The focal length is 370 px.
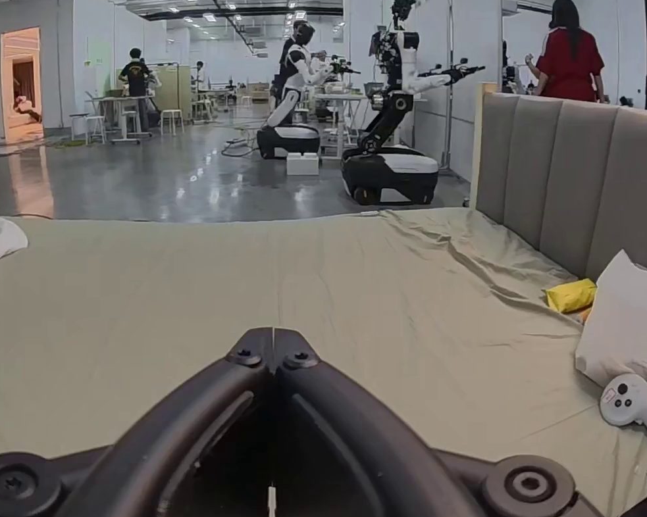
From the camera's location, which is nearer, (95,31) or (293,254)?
(293,254)

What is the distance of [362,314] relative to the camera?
0.631 meters

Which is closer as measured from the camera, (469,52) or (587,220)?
(587,220)

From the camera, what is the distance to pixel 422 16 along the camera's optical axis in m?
3.350

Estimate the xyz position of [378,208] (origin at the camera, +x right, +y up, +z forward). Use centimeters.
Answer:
(38.5, 33.8, 259.6)

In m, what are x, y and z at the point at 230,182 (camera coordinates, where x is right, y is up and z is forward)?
(-0.827, 0.665, 3.210)

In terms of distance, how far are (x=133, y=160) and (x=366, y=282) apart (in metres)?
4.151

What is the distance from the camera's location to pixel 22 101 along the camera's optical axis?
5.063 meters

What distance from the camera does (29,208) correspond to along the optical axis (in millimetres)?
2424

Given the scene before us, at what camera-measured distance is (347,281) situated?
0.729 metres

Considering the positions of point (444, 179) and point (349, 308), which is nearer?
point (349, 308)

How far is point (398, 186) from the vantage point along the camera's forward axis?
2.564 metres

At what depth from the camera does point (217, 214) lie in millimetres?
2486

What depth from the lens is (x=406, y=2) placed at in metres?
2.194

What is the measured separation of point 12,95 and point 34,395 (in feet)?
25.376

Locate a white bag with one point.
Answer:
(642, 319)

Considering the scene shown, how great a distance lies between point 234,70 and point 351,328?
645.3cm

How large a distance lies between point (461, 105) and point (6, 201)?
423.6 cm
